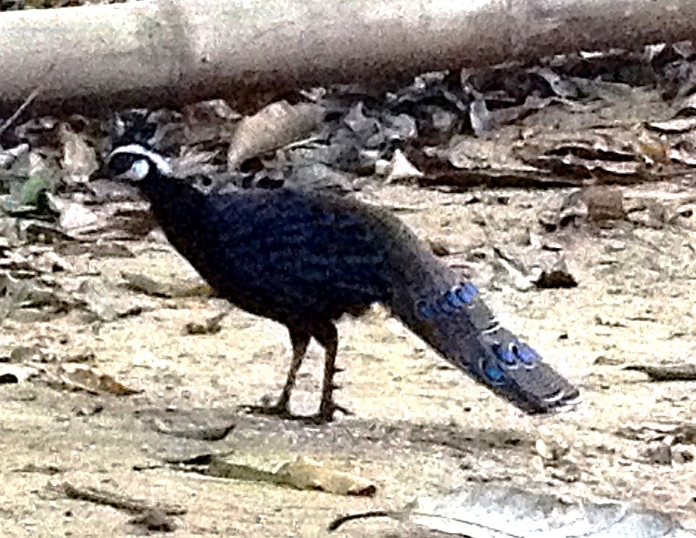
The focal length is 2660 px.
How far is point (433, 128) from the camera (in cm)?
278.2
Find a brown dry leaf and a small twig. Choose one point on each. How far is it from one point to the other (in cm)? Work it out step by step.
Brown dry leaf: pixel (295, 476), depth: about 220.3 cm
Small twig: pixel (115, 500), depth: about 217.3 cm
Difference across the image: about 14.7 cm
Depth difference = 220.3 - 217.3 = 3.0 cm
Distance = sqrt(difference across the image^2 + depth difference^2) = sqrt(14.7^2 + 3.0^2) = 15.0 cm
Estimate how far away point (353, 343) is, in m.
2.415
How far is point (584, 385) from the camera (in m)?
2.357
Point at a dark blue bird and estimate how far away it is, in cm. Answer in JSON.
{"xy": [337, 277], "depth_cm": 223.5}
